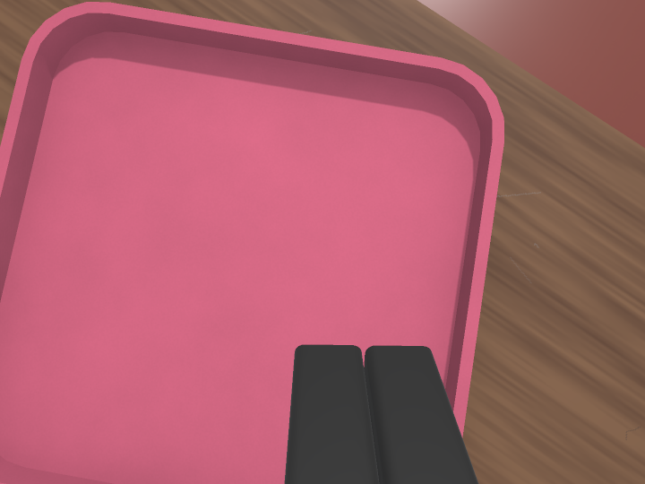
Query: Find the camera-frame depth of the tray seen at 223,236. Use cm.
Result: It's 17.7 centimetres away.
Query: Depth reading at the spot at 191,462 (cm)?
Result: That's 16.9 centimetres.
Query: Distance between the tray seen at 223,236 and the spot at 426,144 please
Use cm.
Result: Somewhere around 8.8 centimetres.
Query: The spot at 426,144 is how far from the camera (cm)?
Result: Estimated at 18.0 centimetres.
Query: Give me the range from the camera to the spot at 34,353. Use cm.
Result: 17.3 centimetres, roughly.
